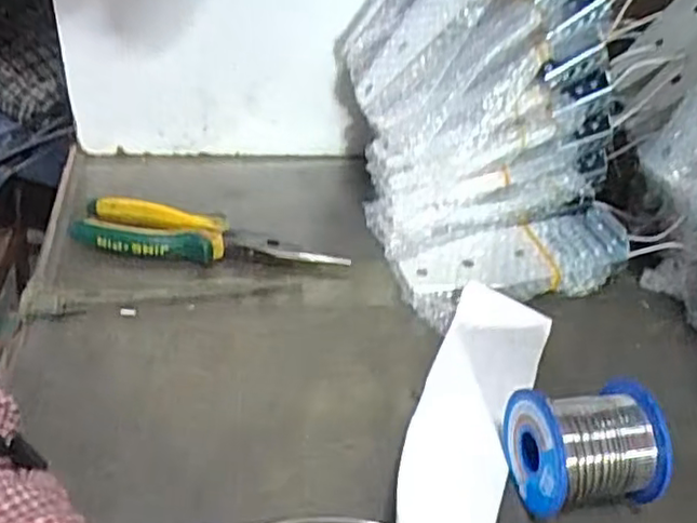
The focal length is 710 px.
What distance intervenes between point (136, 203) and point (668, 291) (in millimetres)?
403

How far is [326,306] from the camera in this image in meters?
0.494

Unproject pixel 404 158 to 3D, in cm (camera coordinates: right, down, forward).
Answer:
(4.0, -7.4, 51.1)

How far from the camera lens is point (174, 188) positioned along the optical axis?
1.999 ft

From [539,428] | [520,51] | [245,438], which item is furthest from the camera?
[520,51]

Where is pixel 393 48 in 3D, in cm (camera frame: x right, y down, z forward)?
(3.2, -15.2, 50.8)

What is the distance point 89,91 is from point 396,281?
12.32 inches

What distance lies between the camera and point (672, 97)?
0.515m

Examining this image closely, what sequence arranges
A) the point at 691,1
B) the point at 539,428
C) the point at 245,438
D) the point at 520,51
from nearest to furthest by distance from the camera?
the point at 539,428 < the point at 245,438 < the point at 520,51 < the point at 691,1

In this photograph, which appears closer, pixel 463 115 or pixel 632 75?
pixel 463 115

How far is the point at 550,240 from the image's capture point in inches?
20.79

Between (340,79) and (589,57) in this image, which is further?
(340,79)

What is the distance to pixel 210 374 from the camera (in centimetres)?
43.4

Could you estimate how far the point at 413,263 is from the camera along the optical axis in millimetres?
510

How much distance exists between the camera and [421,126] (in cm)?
47.9

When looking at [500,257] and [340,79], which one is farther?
[340,79]

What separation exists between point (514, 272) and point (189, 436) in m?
0.245

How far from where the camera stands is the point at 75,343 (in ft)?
1.464

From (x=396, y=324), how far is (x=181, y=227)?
17.5 cm

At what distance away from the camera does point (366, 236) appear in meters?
0.563

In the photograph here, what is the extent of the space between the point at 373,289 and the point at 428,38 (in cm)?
17.7

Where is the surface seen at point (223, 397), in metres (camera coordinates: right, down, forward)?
(-0.074, 0.080, 0.422)

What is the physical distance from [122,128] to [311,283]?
24.2cm
